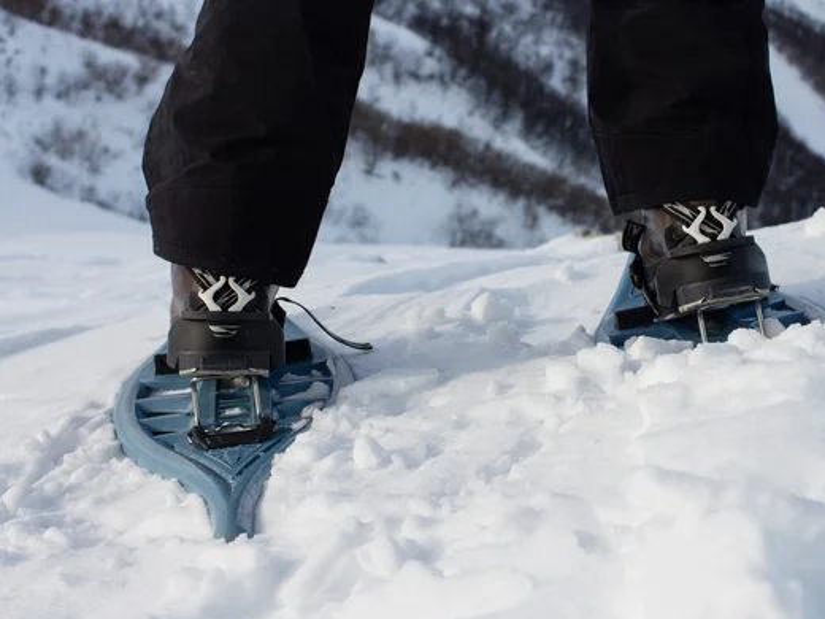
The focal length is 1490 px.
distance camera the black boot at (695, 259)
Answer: 1.40 m
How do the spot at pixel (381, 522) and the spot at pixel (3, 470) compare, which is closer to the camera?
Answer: the spot at pixel (381, 522)
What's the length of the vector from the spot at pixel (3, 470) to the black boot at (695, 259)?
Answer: 0.67 m
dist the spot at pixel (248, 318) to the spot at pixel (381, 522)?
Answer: 0.32 m
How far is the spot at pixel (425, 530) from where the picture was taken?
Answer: 1.10 m
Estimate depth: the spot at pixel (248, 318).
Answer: 1.37 m
